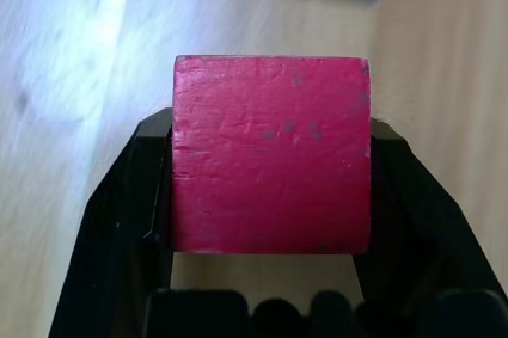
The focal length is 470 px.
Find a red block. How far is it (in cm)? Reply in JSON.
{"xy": [273, 154], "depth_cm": 9.9}
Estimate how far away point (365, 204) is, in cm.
9.8
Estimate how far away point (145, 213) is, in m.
0.085
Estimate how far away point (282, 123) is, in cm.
10.0
